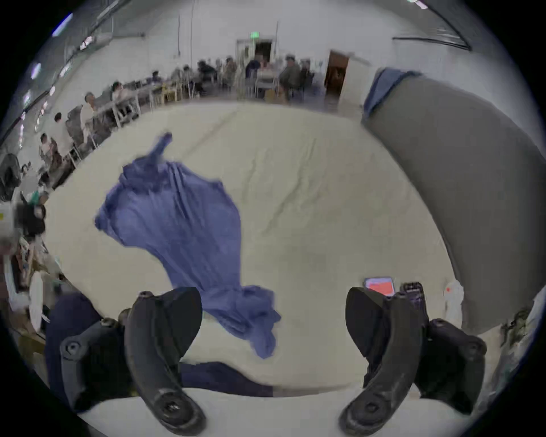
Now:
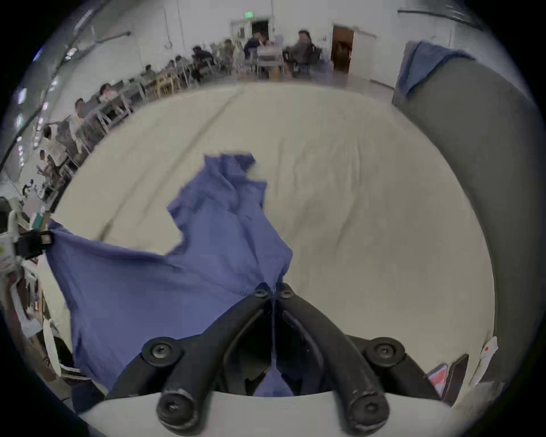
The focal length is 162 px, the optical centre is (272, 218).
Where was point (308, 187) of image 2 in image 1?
[272, 163]
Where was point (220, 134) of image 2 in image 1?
[223, 135]
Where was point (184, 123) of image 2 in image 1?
[197, 127]
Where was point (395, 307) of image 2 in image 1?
[321, 219]
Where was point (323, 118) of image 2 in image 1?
[292, 130]
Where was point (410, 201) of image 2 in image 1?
[342, 174]
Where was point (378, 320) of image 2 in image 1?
[309, 223]
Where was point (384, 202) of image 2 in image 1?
[320, 172]
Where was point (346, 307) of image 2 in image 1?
[286, 212]
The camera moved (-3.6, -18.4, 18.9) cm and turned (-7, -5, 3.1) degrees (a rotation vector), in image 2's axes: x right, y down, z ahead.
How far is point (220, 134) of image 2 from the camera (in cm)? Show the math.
Match in image 1: (223, 135)
Lens distortion: too large to triangulate
Depth ≈ 39.9 cm
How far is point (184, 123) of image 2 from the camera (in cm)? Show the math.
Match in image 1: (197, 127)
Lens distortion: too large to triangulate
Depth ≈ 46.9 cm
